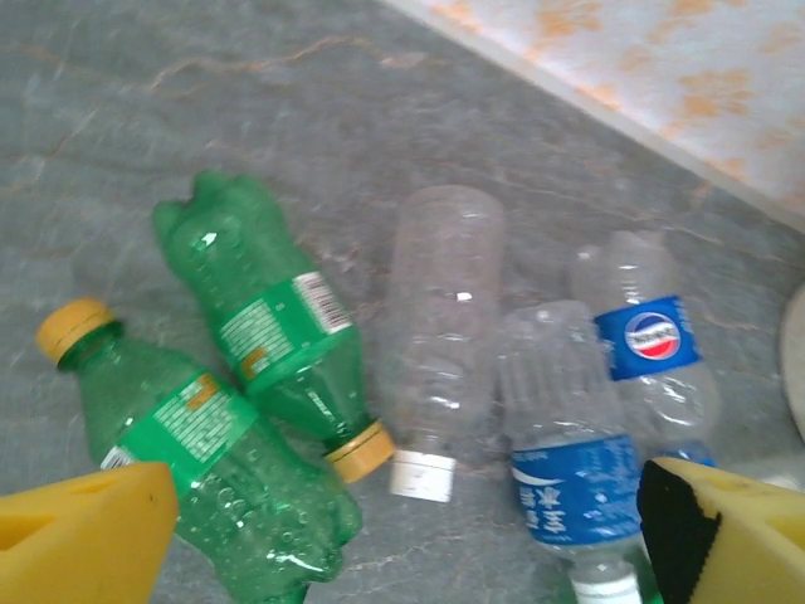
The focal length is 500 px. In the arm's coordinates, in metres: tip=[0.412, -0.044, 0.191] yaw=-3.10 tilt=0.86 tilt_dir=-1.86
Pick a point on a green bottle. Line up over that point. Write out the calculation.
Green bottle: pixel (272, 521)
Where the gripper would land: (303, 483)
Offset right in the picture: about -0.012 m
Offset up in the picture: about -0.014 m
Picture right, in the arm's axes = (cos(yaw), sin(yaw)) = (cos(-3.10), sin(-3.10)) = (-0.999, -0.042)
Picture up, in the arm's axes = (-sin(yaw), cos(yaw)) = (0.042, -0.999)
Move = offset right * picture right + offset up * picture up = -0.012 * (-0.999, -0.042) + (-0.014) * (0.042, -0.999) = (0.011, 0.014) m
Goal = tip + move = (0.412, -0.044) + (0.011, 0.014) = (0.423, -0.030) m
Length of the move = sqrt(0.011^2 + 0.014^2) = 0.018 m
Lined up to begin with (within 0.02 m)? 0.018 < 0.02, so yes
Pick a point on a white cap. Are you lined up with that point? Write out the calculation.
White cap: pixel (420, 475)
Where the gripper would land: (303, 483)
Offset right in the picture: about 0.056 m
Offset up in the picture: about 0.004 m
Picture right, in the arm's axes = (cos(yaw), sin(yaw)) = (cos(-3.10), sin(-3.10)) = (-0.999, -0.042)
Picture up, in the arm's axes = (-sin(yaw), cos(yaw)) = (0.042, -0.999)
Move = offset right * picture right + offset up * picture up = 0.056 * (-0.999, -0.042) + 0.004 * (0.042, -0.999) = (-0.056, -0.006) m
Goal = tip + move = (0.412, -0.044) + (-0.056, -0.006) = (0.356, -0.050) m
Length of the move = sqrt((-0.056)^2 + (-0.006)^2) = 0.056 m
Lined up (within 0.02 m)? 0.056 >= 0.02, so no
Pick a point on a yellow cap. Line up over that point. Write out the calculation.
Yellow cap: pixel (82, 315)
Where the gripper would land: (303, 483)
Offset right in the picture: about -0.096 m
Offset up in the picture: about 0.068 m
Picture right, in the arm's axes = (cos(yaw), sin(yaw)) = (cos(-3.10), sin(-3.10)) = (-0.999, -0.042)
Picture up, in the arm's axes = (-sin(yaw), cos(yaw)) = (0.042, -0.999)
Move = offset right * picture right + offset up * picture up = -0.096 * (-0.999, -0.042) + 0.068 * (0.042, -0.999) = (0.099, -0.064) m
Goal = tip + move = (0.412, -0.044) + (0.099, -0.064) = (0.511, -0.108) m
Length of the move = sqrt(0.099^2 + (-0.064)^2) = 0.118 m
Lined up to begin with (within 0.02 m)? 0.118 >= 0.02, so no
